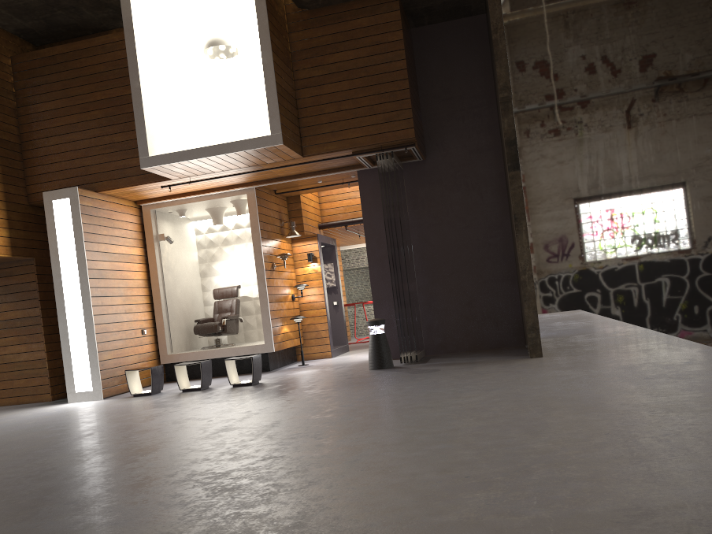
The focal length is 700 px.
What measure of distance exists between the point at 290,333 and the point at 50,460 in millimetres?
6987

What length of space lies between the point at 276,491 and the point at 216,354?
811 cm

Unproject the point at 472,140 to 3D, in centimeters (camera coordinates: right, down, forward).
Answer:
(178, -193, 1082)

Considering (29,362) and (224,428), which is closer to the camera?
(224,428)

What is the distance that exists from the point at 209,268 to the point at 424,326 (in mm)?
4643

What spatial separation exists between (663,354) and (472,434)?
3966 millimetres

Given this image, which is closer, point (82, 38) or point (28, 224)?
point (28, 224)

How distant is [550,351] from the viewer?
9.15 metres

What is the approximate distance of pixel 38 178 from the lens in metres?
10.8

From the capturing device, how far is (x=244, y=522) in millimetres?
3064

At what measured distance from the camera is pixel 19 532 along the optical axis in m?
3.33

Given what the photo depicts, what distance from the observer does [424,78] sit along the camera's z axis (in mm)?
11001

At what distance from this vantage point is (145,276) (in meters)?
11.6

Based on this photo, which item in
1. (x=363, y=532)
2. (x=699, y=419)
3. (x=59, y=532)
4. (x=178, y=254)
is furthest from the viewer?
(x=178, y=254)

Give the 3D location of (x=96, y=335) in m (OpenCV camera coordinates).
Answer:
(-3.74, 0.98, 10.00)

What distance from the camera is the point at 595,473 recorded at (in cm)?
319

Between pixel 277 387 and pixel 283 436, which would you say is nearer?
pixel 283 436

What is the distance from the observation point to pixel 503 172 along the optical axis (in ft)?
35.1

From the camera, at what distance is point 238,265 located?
1317 centimetres

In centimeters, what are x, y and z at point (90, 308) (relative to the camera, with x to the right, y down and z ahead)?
(-382, 60, 999)

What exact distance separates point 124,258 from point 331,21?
4802 millimetres

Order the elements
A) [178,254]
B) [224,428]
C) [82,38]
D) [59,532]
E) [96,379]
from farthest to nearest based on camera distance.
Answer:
[178,254]
[82,38]
[96,379]
[224,428]
[59,532]

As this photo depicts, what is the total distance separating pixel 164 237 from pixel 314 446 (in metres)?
7.96
